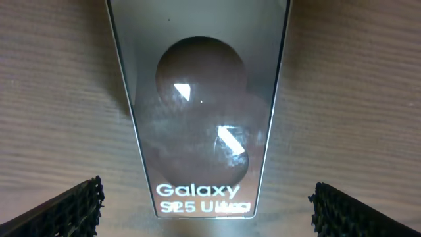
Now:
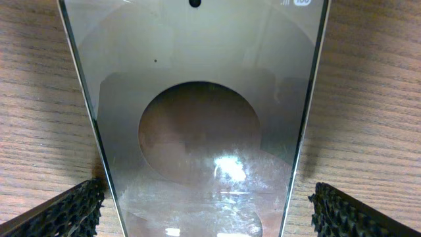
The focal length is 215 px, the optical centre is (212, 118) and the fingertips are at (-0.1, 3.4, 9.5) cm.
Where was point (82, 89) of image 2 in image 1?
[115, 42]
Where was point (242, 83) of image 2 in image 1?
[232, 35]
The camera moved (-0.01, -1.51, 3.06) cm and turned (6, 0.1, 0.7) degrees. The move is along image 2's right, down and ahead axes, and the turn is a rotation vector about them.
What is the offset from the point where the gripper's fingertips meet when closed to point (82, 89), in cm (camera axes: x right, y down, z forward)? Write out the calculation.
Same point in image 1: (115, 42)
Lens distortion: small
With the camera's turn undone = (115, 42) rotated by (-6, -0.1, -0.7) degrees = (117, 68)
Shift in x = 117 - 82 = 35 px
Pixels from centre = 117 - 212 = -95 px
Depth = (focal length * move right - pixels from centre * move ahead) / shift = (215 * (-0.01) - (-95) * 3.06) / 35 = (-2.15 - (-290.7)) / 35 = 288.55 / 35 = 8.2 cm
Right of the camera = (x - centre x) * depth / focal length = (82 - 212) * 8.2 / 215 = -5.0 cm
Down from the camera = (y - centre y) * depth / focal length = (89 - 118) * 8.2 / 215 = -1.1 cm
From the fingertips = (right, down, depth) - fingertips = (-5.0, -1.1, 8.2) - (-0.1, 3.4, 9.5) = (-4.9, -4.5, -1.3) cm
Between the fingers? no
